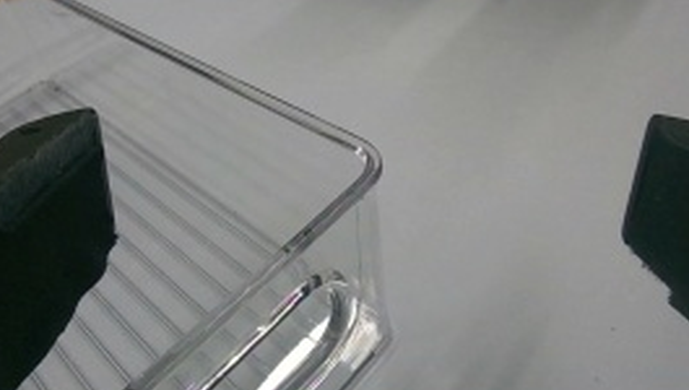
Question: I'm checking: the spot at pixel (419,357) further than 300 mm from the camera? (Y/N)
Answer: N.

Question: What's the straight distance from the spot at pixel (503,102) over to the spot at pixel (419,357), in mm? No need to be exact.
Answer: 126 mm.

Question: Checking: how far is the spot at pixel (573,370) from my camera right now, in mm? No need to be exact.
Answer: 165 mm.

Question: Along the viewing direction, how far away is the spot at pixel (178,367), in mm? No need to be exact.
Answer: 104 mm.

